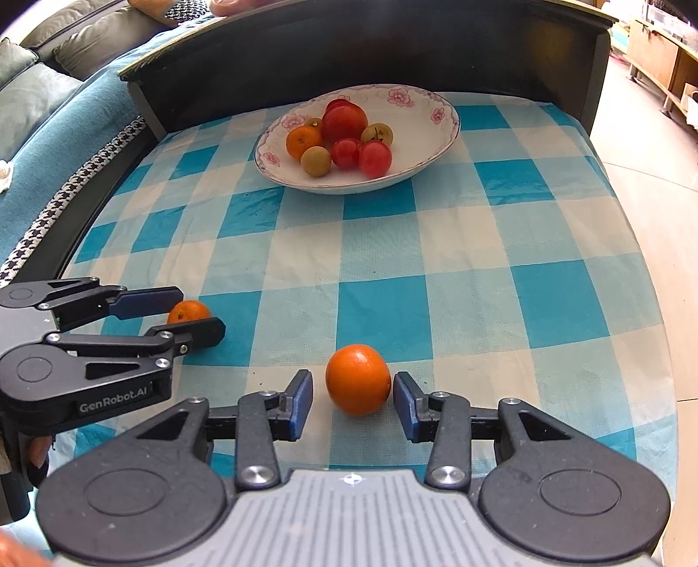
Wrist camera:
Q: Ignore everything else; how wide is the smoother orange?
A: Roughly 3 cm.
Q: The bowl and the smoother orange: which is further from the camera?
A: The bowl.
